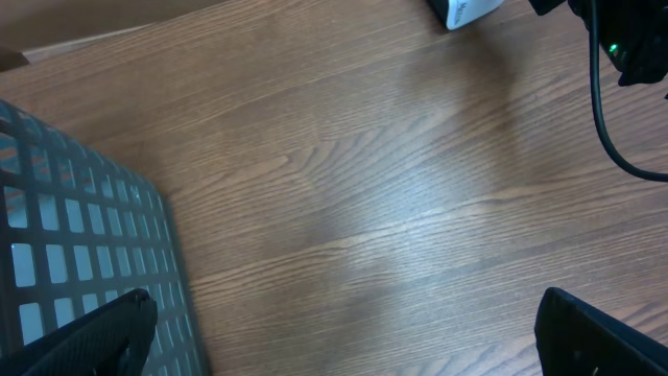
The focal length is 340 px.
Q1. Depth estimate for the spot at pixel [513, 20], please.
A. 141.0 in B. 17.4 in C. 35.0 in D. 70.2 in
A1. B

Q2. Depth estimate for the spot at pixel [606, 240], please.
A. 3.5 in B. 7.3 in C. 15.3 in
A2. C

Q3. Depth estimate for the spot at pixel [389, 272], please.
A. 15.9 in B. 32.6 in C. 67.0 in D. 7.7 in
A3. A

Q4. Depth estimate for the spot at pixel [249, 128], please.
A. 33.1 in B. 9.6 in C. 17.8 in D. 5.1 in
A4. C

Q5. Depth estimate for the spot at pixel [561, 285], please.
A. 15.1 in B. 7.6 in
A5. A

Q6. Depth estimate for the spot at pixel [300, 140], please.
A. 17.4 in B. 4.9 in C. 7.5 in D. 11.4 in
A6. A

